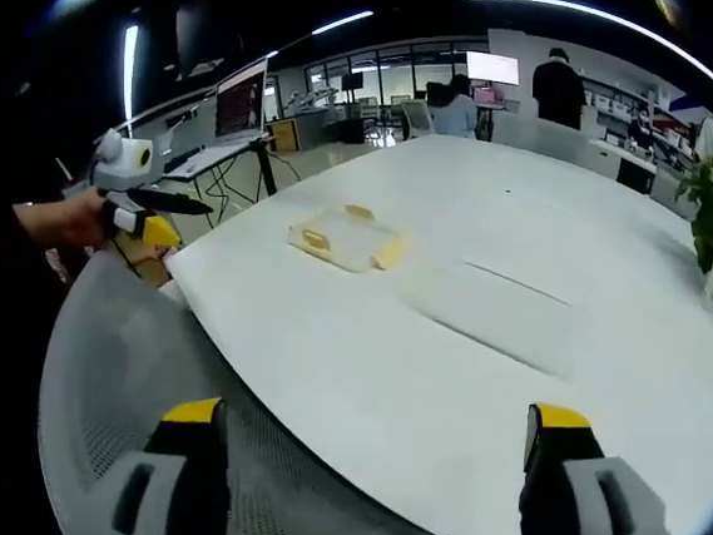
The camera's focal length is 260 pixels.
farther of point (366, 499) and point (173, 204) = point (173, 204)
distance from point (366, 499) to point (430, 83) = 536 centimeters
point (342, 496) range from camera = 15 centimeters
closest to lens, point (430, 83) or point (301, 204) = point (301, 204)
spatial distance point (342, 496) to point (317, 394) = 10 centimeters
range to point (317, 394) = 22 centimeters
